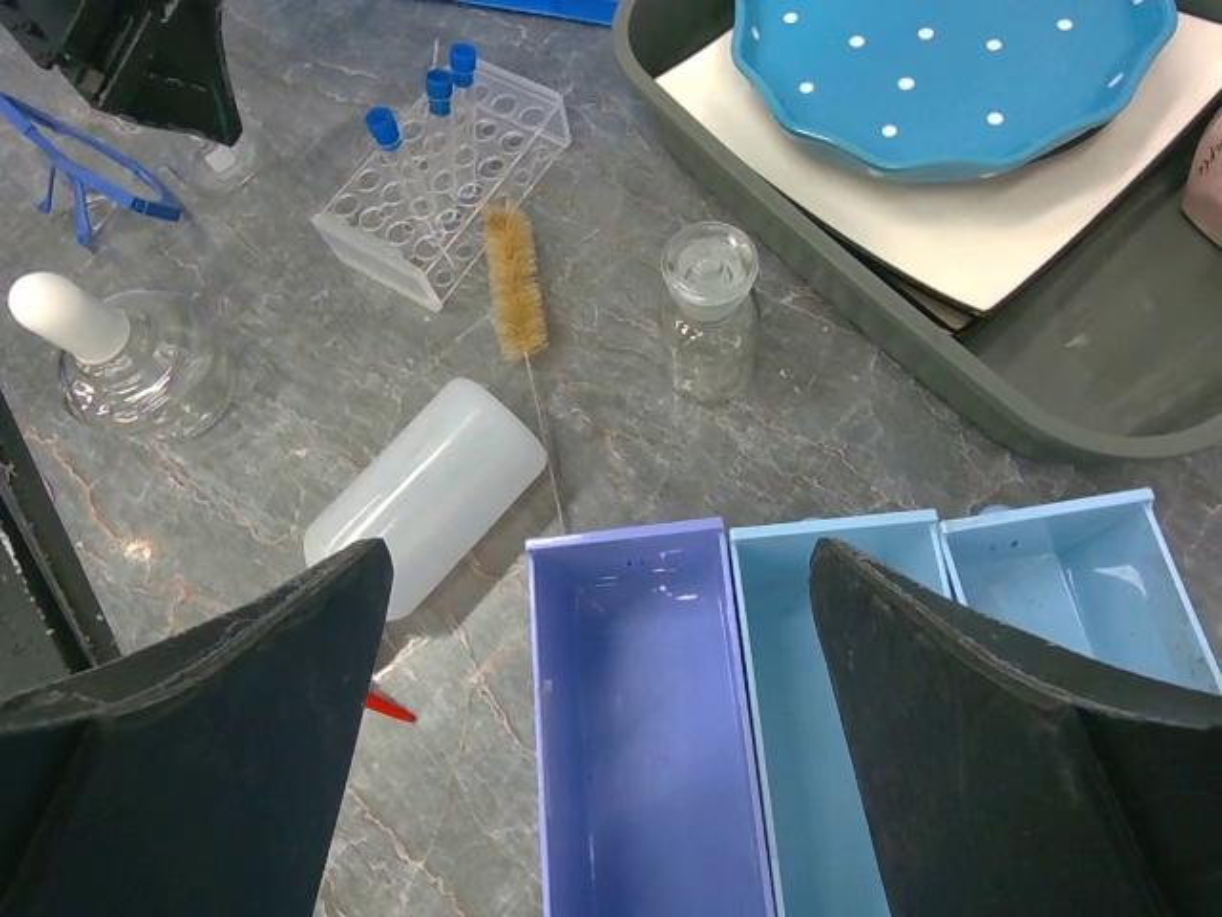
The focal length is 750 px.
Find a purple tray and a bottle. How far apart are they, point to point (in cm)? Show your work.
Purple tray: pixel (652, 822), depth ≈ 30.4 cm
Bottle: pixel (711, 262), depth ≈ 29.5 cm
Gap across the image ≈ 22.7 cm
Depth gap = 30.4 - 29.5 = 0.9 cm
Straight-line distance = √(gap across the image² + depth gap²) = √(22.7² + 0.9²) = 22.7 cm
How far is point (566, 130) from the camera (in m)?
0.42
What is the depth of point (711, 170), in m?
0.37
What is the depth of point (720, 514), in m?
0.35
